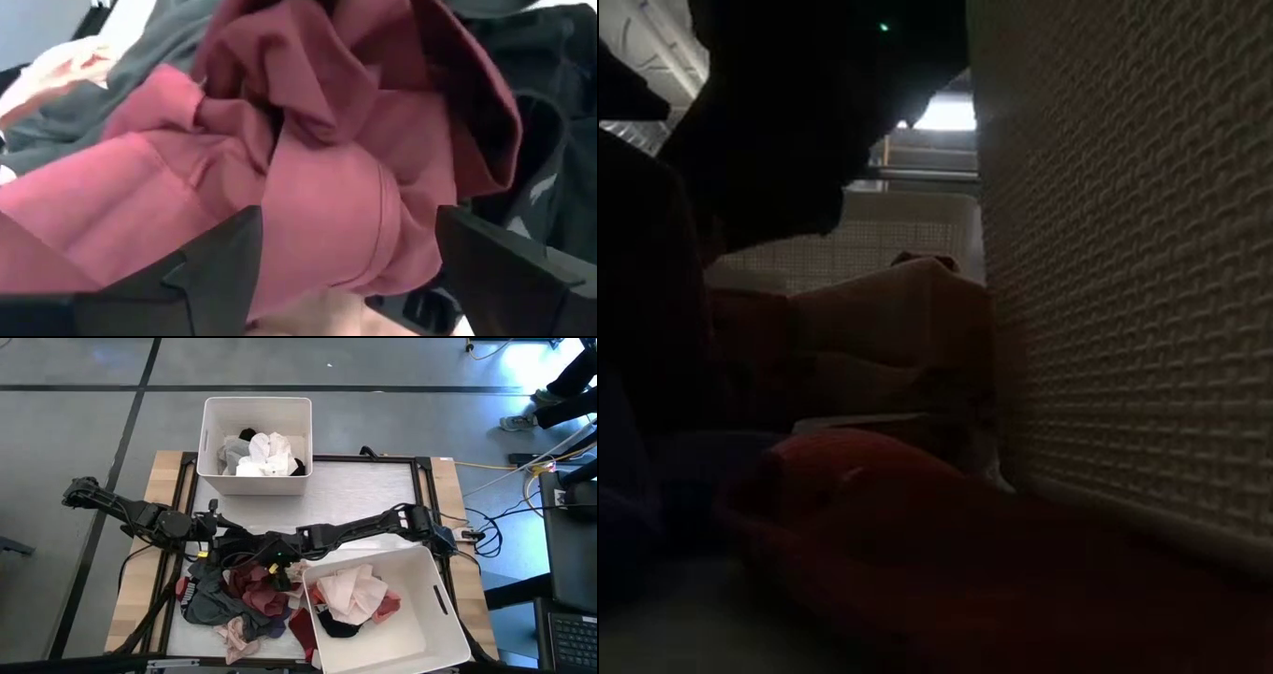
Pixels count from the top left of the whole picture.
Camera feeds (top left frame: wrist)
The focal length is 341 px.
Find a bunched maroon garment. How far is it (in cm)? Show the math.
Position in the image: (330, 156)
Endpoints: (85, 149), (517, 149)
Size in the image = 517 - 85 = 432 px
Actual size ≈ 15.8 cm
Distance from the camera = focal length × actual size / size in the image = 341 × 15.8 / 432 = 12.5 cm
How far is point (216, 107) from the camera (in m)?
0.129
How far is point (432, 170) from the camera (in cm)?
12.7
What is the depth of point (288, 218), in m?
0.110
